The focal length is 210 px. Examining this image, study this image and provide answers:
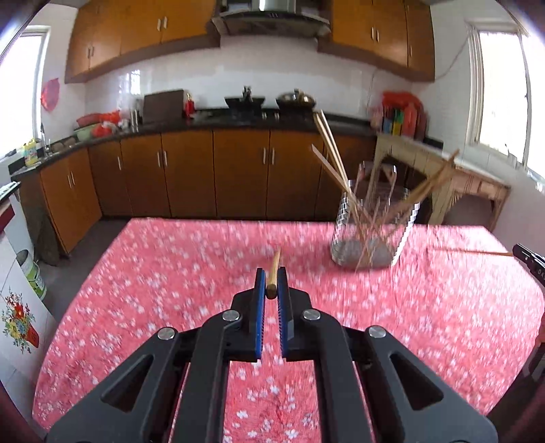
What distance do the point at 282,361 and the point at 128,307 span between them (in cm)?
21.5

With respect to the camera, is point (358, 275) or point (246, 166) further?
point (246, 166)

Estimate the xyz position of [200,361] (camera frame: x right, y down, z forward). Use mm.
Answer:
(-20, 39, 47)

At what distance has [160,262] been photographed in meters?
0.31

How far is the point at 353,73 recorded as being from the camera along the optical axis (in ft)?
4.80

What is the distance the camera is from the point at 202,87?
146.6cm

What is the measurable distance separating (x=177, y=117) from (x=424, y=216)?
1.99 m

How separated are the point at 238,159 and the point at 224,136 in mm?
179

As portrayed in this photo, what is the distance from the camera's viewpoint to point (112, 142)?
1.12 m

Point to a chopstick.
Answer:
[274,269]

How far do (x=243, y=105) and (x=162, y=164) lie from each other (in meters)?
0.69

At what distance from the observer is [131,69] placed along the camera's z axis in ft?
4.10

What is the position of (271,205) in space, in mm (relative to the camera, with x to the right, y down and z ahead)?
(-5, -115, 1513)

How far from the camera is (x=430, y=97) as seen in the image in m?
1.29

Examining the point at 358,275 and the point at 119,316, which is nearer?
the point at 119,316

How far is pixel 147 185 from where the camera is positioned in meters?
1.33

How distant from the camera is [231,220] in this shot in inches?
61.16

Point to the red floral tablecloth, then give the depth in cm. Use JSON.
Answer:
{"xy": [170, 273], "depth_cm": 29.5}

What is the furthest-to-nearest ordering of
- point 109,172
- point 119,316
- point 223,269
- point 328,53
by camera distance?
point 328,53, point 109,172, point 223,269, point 119,316
